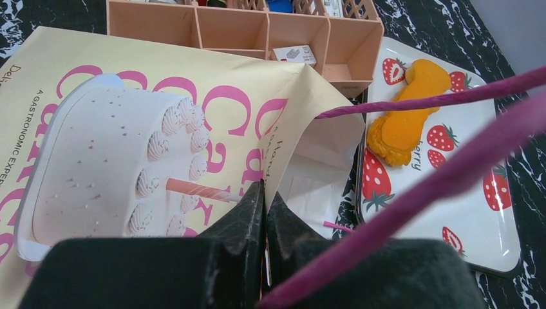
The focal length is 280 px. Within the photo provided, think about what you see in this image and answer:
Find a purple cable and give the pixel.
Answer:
(451, 174)

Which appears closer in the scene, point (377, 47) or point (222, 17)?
point (222, 17)

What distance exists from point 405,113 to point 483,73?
0.289m

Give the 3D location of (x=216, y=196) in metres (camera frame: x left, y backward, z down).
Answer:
(0.030, -0.159, 0.022)

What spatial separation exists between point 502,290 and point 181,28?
52.9cm

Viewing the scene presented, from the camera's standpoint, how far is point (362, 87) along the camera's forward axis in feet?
1.312

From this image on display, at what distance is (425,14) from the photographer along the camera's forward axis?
1.827ft

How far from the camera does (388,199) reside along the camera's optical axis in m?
0.371

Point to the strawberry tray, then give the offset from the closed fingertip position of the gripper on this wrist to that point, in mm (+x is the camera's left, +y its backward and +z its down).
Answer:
[470, 219], offset (-295, -250, 71)

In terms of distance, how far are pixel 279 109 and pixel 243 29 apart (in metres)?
0.198

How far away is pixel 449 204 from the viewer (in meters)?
0.397

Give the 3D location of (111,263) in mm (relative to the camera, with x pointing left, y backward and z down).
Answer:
(19, -33, 13)

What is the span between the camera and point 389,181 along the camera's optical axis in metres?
0.382

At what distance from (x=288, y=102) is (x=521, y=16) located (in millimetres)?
715

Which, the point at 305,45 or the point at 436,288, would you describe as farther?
the point at 305,45

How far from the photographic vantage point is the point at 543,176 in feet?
1.575

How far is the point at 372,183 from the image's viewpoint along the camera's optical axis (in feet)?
1.223

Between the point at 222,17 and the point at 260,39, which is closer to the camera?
the point at 222,17

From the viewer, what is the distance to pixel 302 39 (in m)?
0.366
